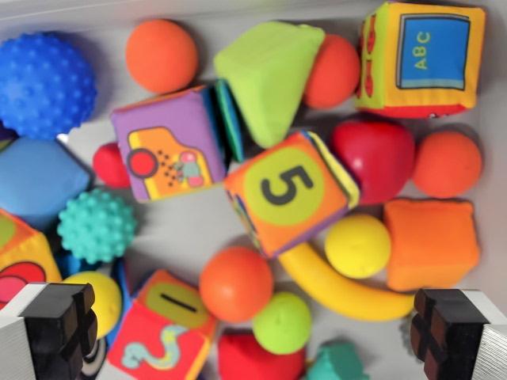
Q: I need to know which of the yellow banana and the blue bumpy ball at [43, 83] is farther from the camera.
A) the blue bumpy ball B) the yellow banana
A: B) the yellow banana
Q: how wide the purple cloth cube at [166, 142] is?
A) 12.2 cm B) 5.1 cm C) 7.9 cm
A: C) 7.9 cm
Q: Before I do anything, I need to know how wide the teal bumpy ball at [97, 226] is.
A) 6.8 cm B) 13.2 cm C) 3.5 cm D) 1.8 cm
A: A) 6.8 cm
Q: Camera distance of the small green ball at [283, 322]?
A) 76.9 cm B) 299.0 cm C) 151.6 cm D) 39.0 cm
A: D) 39.0 cm
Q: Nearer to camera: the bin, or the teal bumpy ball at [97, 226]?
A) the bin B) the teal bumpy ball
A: B) the teal bumpy ball
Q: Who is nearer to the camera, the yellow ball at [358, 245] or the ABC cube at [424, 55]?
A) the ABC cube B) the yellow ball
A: A) the ABC cube
